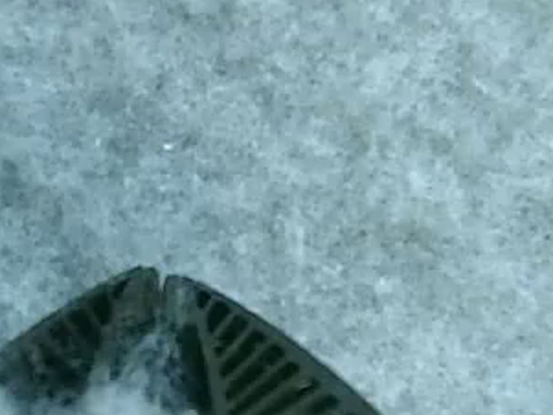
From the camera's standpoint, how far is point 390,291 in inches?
5.52

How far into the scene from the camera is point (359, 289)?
139 mm

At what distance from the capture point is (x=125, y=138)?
13.3 centimetres

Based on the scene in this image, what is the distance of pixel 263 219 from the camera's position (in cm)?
13.6

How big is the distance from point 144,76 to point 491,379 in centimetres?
7.6

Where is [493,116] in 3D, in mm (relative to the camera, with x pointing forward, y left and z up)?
(145, -37, 16)

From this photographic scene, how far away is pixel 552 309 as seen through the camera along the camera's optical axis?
0.478 feet

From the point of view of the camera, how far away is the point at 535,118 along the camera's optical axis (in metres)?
0.146

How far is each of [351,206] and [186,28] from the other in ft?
0.133

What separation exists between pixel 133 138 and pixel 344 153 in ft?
0.116

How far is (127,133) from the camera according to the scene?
0.436ft

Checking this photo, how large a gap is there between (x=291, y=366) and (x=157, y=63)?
0.184ft

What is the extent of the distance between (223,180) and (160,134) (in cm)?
1.3

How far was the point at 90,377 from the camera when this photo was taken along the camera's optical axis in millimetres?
102

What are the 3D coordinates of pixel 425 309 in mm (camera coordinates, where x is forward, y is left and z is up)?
(141, -24, -17)

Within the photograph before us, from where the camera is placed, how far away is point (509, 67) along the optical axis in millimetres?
145

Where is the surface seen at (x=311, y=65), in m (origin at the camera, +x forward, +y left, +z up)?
(0.139, -0.006, 0.024)
